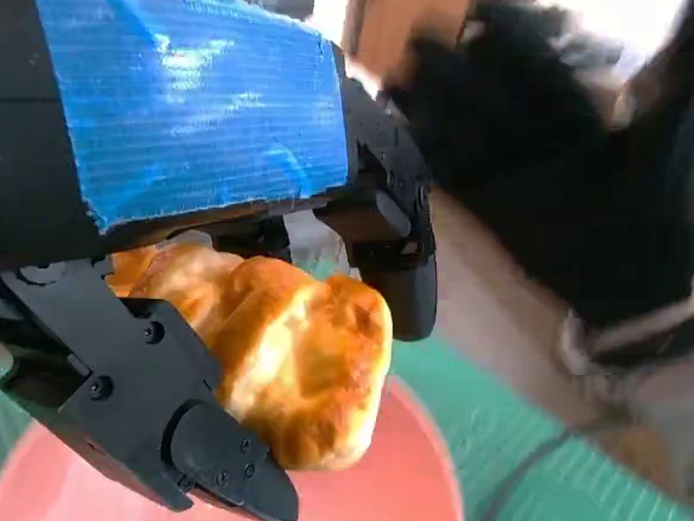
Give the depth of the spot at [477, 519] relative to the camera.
It's 30.2 cm away.
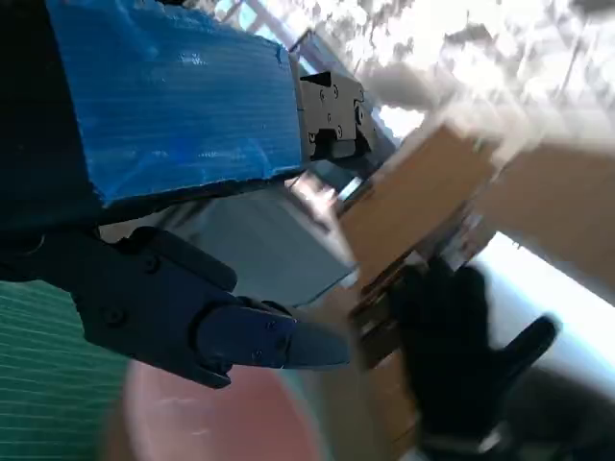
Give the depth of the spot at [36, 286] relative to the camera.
It's 35.3 cm away.
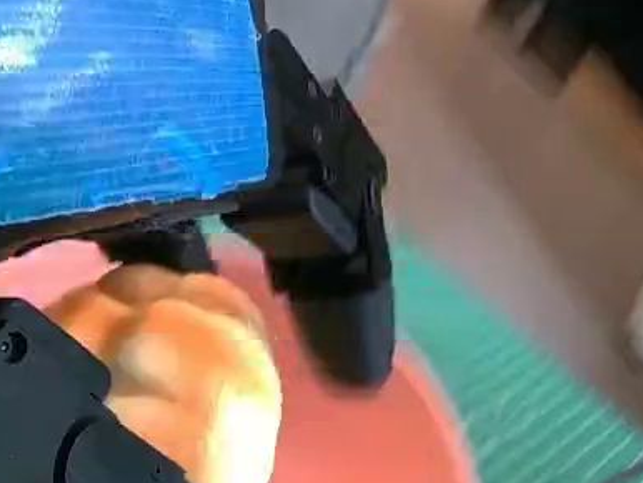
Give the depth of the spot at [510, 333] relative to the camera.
It's 40.7 cm away.
